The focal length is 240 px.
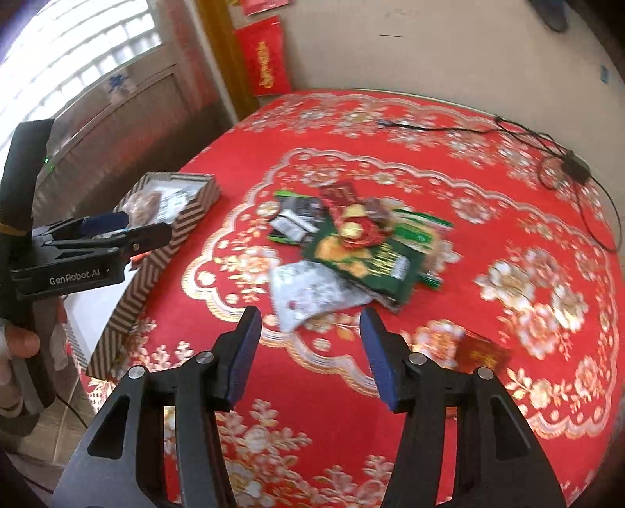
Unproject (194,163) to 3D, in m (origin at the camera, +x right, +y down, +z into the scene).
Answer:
(-0.233, -0.185, 0.421)

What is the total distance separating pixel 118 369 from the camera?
0.201m

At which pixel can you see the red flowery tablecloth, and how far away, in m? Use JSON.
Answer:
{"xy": [488, 219], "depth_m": 0.223}

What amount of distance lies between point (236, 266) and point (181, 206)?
146 mm

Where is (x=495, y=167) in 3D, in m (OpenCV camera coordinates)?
(0.283, -0.135, 0.267)

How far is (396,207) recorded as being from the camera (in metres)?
0.256

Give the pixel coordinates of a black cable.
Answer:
(563, 165)

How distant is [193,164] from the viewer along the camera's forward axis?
1.378 ft

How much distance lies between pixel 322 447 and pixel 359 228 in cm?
17.6

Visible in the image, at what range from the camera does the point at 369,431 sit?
0.142 metres

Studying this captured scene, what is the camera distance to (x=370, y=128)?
1.200 feet

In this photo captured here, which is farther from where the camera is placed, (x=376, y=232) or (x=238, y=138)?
(x=238, y=138)

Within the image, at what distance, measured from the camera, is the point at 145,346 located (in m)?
0.215

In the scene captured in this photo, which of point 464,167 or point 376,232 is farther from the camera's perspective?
point 464,167

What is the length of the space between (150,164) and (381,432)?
28.62 inches

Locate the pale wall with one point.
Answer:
(429, 47)

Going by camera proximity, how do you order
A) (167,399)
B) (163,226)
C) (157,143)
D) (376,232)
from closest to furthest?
(167,399), (163,226), (376,232), (157,143)

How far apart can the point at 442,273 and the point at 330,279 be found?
0.108 m

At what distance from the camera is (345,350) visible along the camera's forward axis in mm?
184

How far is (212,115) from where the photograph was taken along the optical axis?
24.63 inches
